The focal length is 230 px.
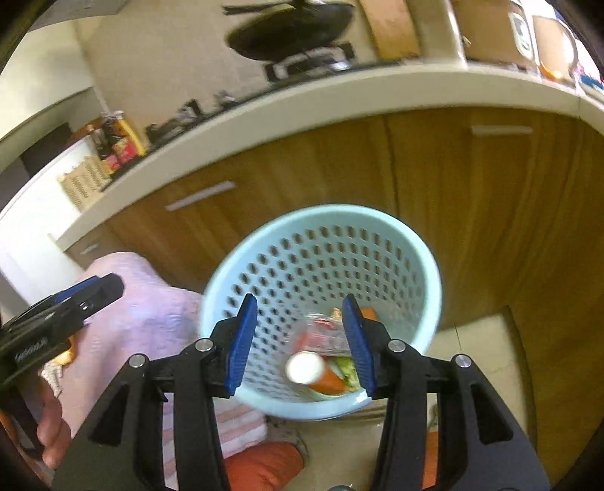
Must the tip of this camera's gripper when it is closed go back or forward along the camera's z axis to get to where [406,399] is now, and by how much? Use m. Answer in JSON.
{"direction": "back", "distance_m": 0.080}

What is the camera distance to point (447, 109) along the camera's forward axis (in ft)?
0.738

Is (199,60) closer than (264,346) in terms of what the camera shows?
No

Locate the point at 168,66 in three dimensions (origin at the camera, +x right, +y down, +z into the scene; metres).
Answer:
(-0.518, -0.700, 0.591)

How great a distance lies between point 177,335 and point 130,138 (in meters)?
0.948

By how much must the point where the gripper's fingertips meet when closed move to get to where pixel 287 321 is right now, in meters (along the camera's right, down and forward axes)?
(-0.026, 0.098, 0.271)

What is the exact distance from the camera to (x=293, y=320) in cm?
41.3

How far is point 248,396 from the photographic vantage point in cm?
17.1

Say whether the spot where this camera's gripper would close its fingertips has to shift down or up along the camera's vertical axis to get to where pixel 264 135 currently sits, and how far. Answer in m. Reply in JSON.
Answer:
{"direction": "up", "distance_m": 0.175}

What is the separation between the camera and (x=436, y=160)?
284mm

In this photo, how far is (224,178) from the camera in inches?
12.99

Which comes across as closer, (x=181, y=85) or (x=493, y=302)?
(x=493, y=302)

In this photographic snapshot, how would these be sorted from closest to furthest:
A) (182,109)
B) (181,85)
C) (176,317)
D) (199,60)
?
(176,317) → (182,109) → (199,60) → (181,85)

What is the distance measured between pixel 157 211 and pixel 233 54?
0.650 m

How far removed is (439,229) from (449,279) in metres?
0.181

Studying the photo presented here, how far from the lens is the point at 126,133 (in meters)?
0.714

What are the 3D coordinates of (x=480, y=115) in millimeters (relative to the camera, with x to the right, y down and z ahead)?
(256, -187, 216)

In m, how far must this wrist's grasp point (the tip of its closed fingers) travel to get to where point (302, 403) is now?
0.096

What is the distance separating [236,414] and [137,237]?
0.422 m

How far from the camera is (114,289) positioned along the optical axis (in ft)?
0.858

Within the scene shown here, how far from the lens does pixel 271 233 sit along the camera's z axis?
338mm

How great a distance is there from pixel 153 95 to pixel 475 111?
1.067m

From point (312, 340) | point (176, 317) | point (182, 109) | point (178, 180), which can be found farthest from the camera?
point (182, 109)

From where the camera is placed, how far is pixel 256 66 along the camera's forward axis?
24.75 inches

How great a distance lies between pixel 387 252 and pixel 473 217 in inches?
8.65

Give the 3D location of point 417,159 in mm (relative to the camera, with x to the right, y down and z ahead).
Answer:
(168, -123, 288)

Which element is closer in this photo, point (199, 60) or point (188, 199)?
point (188, 199)
